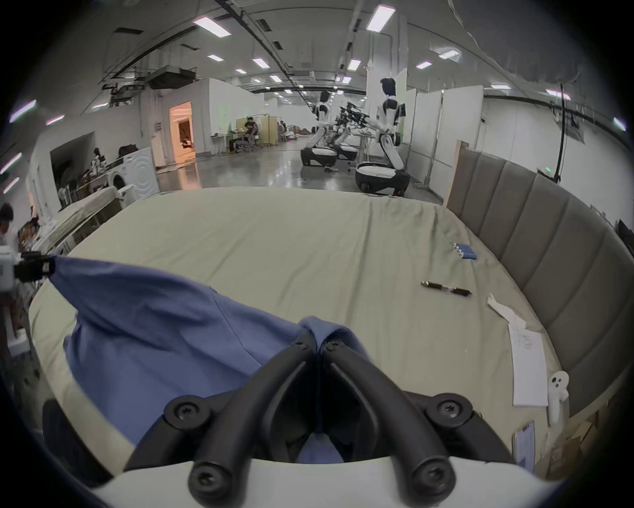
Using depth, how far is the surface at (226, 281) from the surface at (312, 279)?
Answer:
My estimate is 7.4 inches.
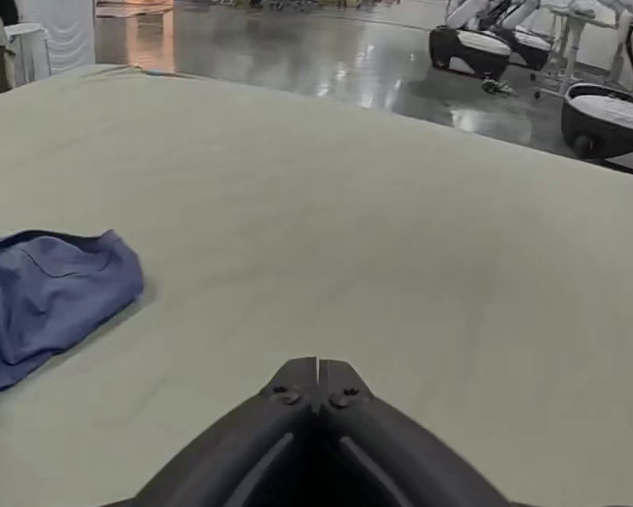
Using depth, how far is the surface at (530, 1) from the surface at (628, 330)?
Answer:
My estimate is 189.9 inches.
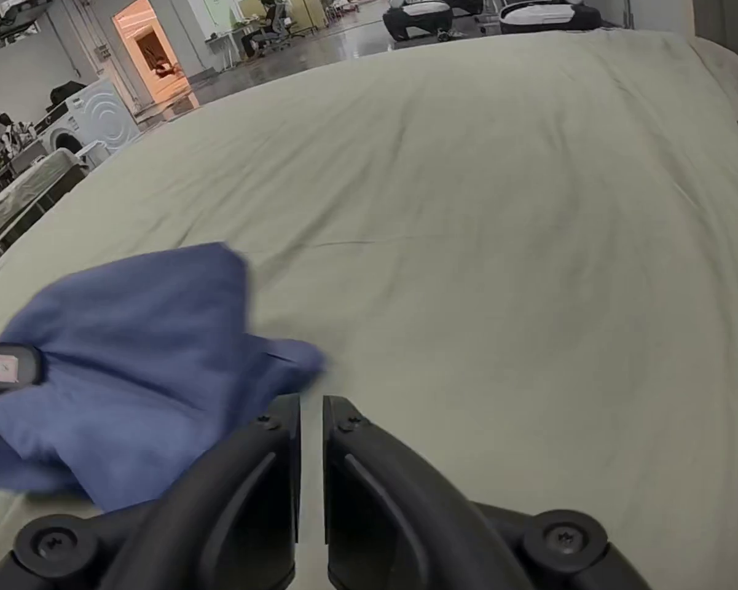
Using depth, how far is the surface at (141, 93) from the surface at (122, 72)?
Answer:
My estimate is 27.1 inches.
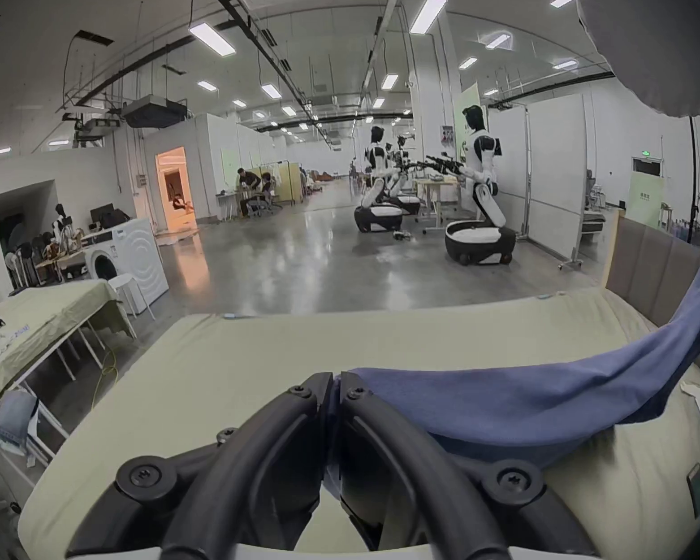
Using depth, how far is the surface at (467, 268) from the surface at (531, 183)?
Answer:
My estimate is 64.4 inches.
